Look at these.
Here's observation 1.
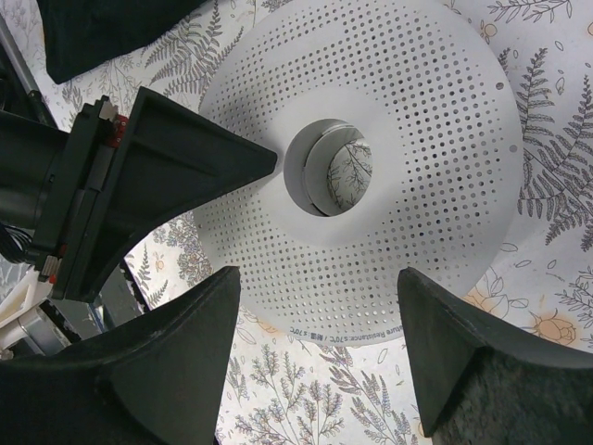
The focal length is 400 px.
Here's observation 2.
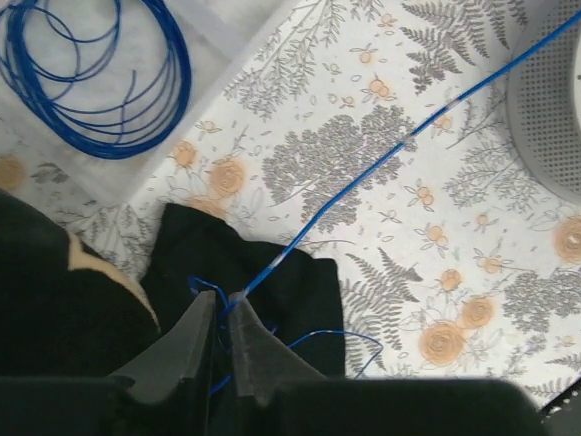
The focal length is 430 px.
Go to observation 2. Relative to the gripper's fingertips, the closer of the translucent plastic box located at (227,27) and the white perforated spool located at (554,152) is the translucent plastic box.
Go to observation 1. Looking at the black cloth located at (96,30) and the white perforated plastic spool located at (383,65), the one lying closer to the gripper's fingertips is the white perforated plastic spool.
